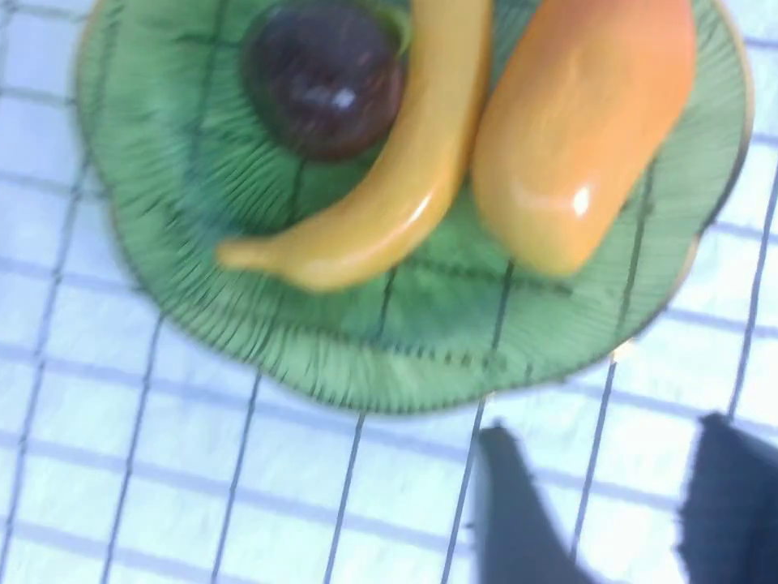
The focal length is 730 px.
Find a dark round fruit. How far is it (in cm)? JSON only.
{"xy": [322, 67], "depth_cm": 27.0}
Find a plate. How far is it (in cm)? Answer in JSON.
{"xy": [459, 329], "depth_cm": 31.4}
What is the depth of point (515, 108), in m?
0.264
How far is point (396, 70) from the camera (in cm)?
28.5
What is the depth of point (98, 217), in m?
0.351
